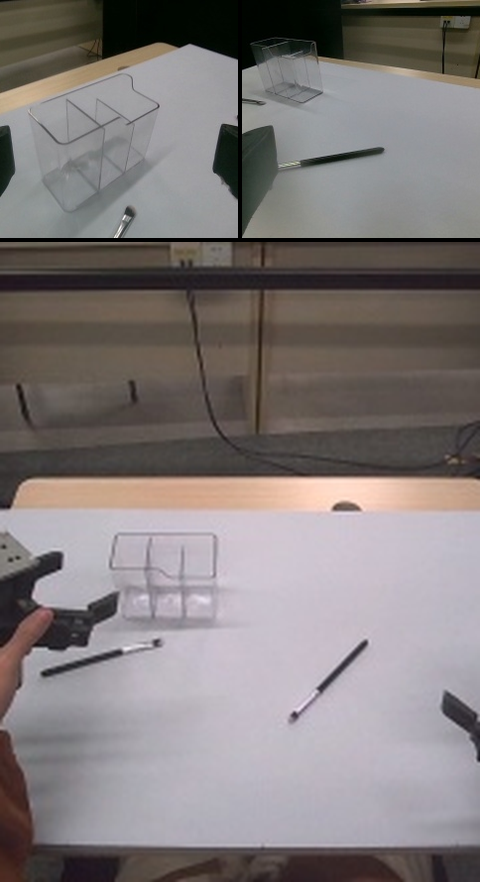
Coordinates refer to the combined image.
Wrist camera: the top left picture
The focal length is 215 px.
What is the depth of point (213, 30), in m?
1.055
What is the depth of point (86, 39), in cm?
180.5
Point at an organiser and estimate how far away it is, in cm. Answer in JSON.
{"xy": [95, 138], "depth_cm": 18.2}
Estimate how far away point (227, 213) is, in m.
0.228
